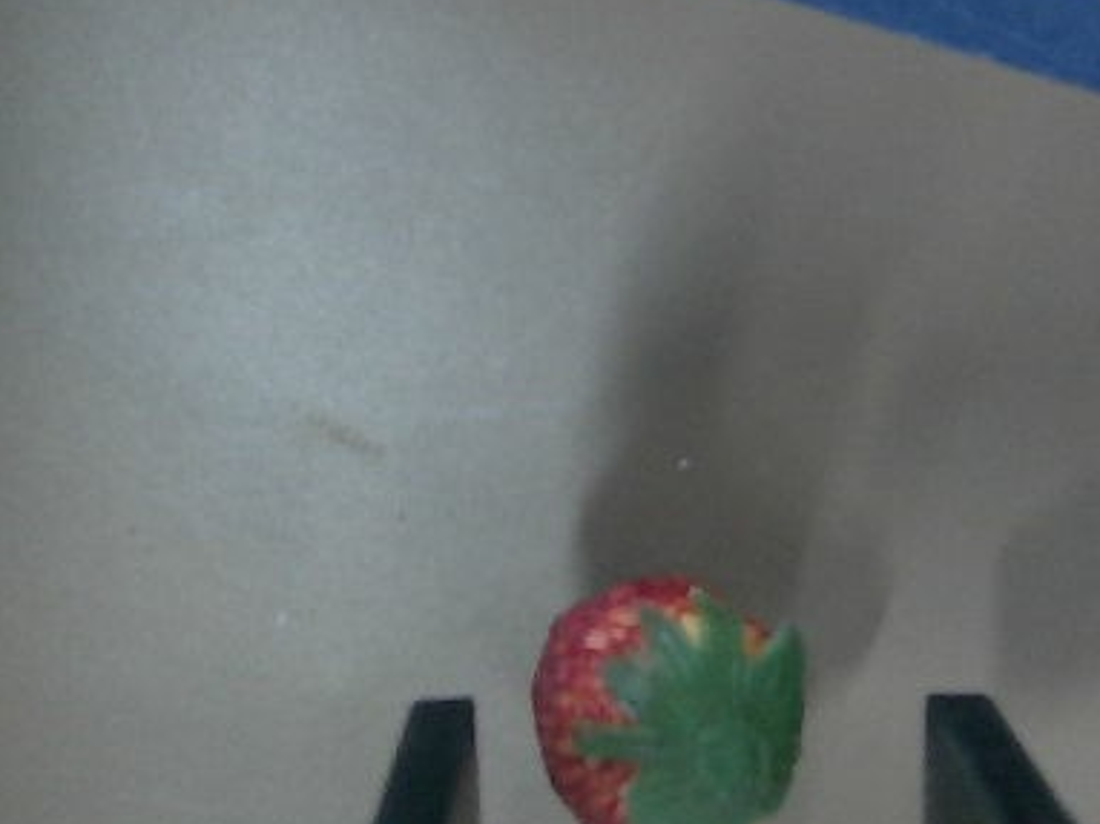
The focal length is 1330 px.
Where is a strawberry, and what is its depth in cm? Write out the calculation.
Pixel: (667, 701)
Edges: (535, 716), (799, 716)
Size in pixels = 799 - 535 = 264 px
Real size ~ 3.0 cm
Distance = focal length * real size / size in pixels = 1330 * 3.0 / 264 = 15.1 cm
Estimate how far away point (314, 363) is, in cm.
16.6
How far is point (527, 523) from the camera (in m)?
0.169
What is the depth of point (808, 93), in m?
0.148
